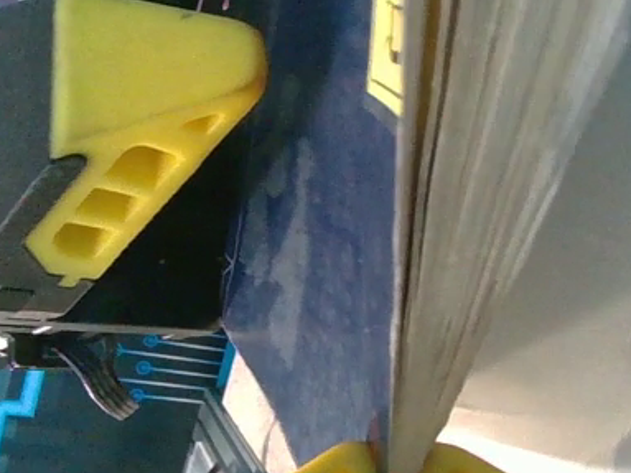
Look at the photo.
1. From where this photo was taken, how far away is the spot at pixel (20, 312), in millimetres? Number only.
147
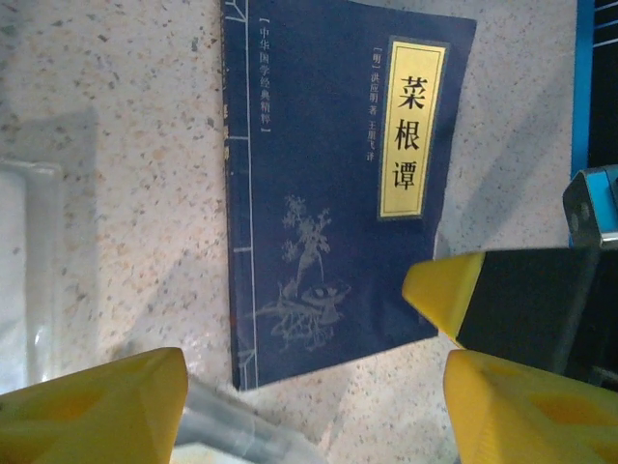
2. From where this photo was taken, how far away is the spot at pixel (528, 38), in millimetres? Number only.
317
